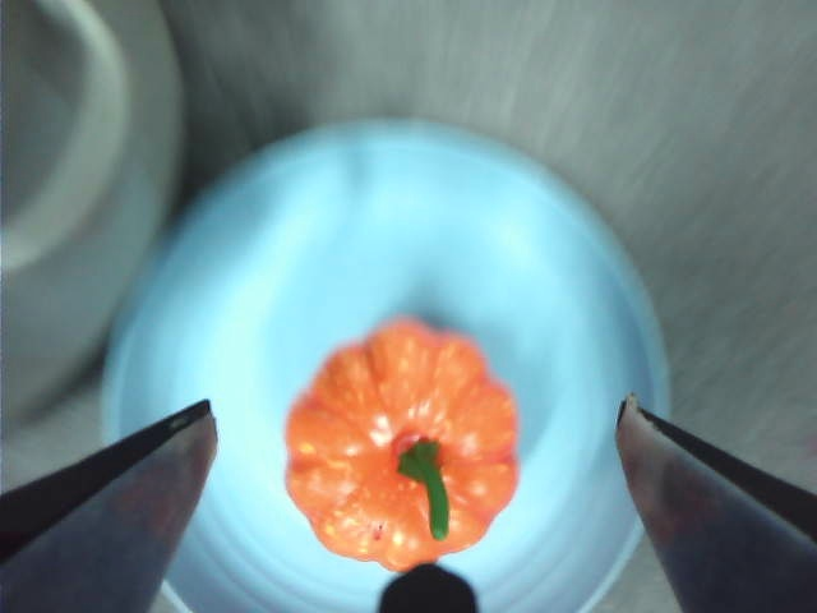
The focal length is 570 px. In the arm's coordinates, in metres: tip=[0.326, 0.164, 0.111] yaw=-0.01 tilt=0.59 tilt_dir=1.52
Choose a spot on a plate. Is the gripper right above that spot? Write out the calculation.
Plate: at (383, 231)
Going straight down, the gripper lands at: (413, 419)
Offset right in the image ~ -0.013 m
Offset up in the image ~ 0.078 m
Image right, in the arm's axes = (cos(yaw), sin(yaw)) = (cos(-0.01), sin(-0.01)) = (1.000, -0.010)
Image up, in the arm's axes = (-sin(yaw), cos(yaw)) = (0.010, 1.000)
Move = offset right * image right + offset up * image up = -0.013 * (1.000, -0.010) + 0.078 * (0.010, 1.000) = (-0.012, 0.078) m
Goal = tip + move = (0.326, 0.164) + (-0.012, 0.078) = (0.314, 0.242) m
Length of the move = sqrt((-0.012)**2 + 0.078**2) = 0.079 m
Lined up (within 0.02 m)? 0.079 >= 0.02, so no
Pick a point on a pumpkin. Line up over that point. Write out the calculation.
Pumpkin: at (402, 439)
Going straight down, the gripper lands at: (413, 419)
Offset right in the image ~ -0.003 m
Offset up in the image ~ -0.006 m
Image right, in the arm's axes = (cos(yaw), sin(yaw)) = (cos(-0.01), sin(-0.01)) = (1.000, -0.010)
Image up, in the arm's axes = (-sin(yaw), cos(yaw)) = (0.010, 1.000)
Move = offset right * image right + offset up * image up = -0.003 * (1.000, -0.010) + (-0.006) * (0.010, 1.000) = (-0.003, -0.006) m
Goal = tip + move = (0.326, 0.164) + (-0.003, -0.006) = (0.323, 0.158) m
Length of the move = sqrt((-0.003)**2 + (-0.006)**2) = 0.007 m
Lined up before moving (within 0.02 m)? 0.007 < 0.02, so yes
